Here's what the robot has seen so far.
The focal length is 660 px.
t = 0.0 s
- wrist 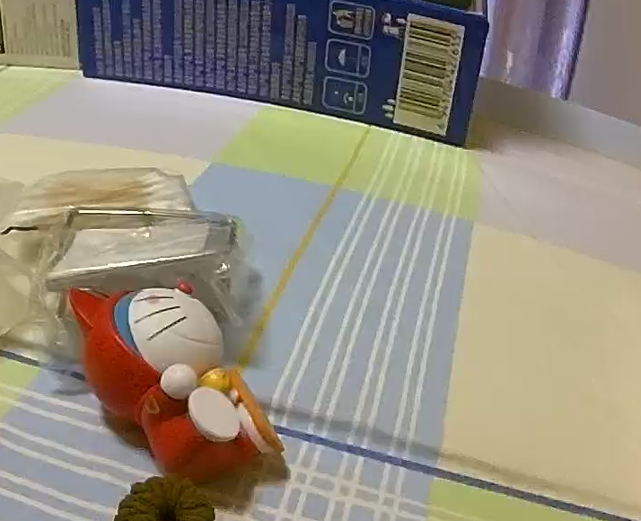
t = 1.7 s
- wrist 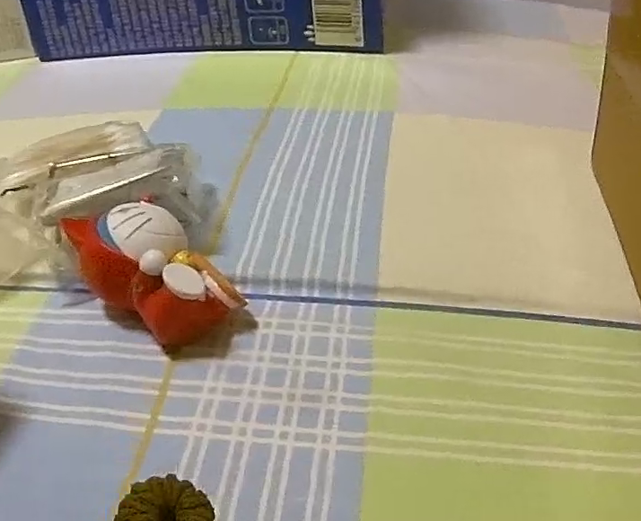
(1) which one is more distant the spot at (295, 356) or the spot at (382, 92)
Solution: spot at (382, 92)
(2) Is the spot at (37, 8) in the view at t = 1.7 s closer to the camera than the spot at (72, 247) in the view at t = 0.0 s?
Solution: No.
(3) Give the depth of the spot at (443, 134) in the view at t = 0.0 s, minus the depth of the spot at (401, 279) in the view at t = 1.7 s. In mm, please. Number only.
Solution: 149
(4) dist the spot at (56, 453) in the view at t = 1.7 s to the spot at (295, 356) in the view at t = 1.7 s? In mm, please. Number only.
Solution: 95
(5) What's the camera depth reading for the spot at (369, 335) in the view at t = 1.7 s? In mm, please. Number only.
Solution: 261
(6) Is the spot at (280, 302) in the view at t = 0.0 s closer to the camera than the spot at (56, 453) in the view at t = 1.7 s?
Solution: No.
